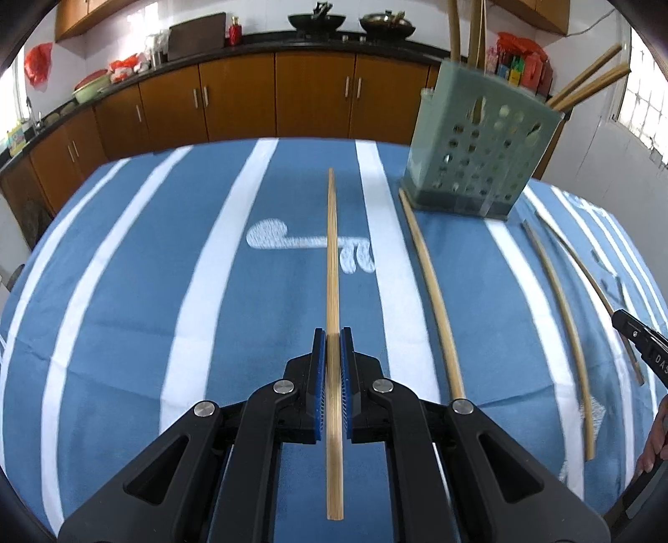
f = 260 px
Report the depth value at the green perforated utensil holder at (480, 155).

Depth: 0.182 meters.

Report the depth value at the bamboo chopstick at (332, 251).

Depth: 0.169 meters.

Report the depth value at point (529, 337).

Depth: 0.150 meters.

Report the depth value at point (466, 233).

Depth: 0.219 meters.

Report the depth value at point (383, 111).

Depth: 1.131 meters.

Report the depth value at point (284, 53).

Depth: 0.851 meters.

